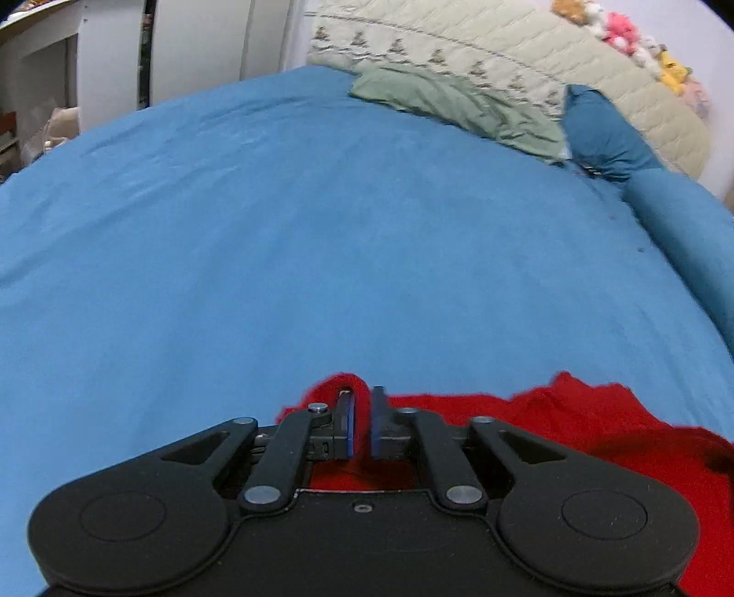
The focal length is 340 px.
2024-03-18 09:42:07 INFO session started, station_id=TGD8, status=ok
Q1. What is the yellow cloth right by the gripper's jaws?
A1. That cloth is red, not yellow.

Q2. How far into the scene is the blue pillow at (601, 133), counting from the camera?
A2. 90.7 cm

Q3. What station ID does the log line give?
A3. TGD8

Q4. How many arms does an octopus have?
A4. Eight

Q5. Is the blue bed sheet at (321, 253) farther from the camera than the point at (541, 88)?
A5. No

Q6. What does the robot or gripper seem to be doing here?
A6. It seems to be handling a piece of fabric on a bed, perhaps to fold or move it.

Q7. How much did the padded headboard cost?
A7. Can't tell from the photo.

